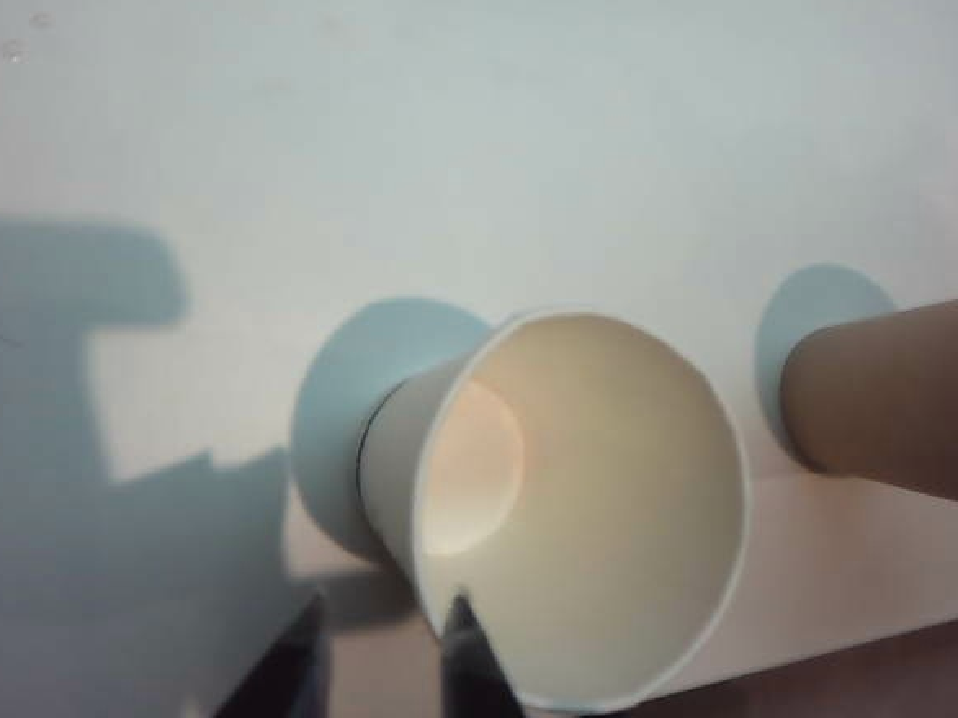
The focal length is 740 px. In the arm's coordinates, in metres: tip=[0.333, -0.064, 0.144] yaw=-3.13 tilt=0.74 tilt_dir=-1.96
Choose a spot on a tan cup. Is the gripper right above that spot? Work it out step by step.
Tan cup: pixel (875, 390)
Spot straight below the gripper: (281, 530)
Offset right in the image ~ 0.166 m
Offset up in the image ~ 0.044 m
Image right, in the arm's axes = (cos(yaw), sin(yaw)) = (cos(-3.13), sin(-3.13)) = (-1.000, -0.012)
Image up, in the arm's axes = (-sin(yaw), cos(yaw)) = (0.012, -1.000)
Move = offset right * image right + offset up * image up = 0.166 * (-1.000, -0.012) + 0.044 * (0.012, -1.000) = (-0.165, -0.046) m
Goal = tip + move = (0.333, -0.064) + (-0.165, -0.046) = (0.168, -0.110) m
Distance to move = sqrt((-0.165)**2 + (-0.046)**2) = 0.171 m
Lined up (within 0.02 m)? 0.171 >= 0.02, so no
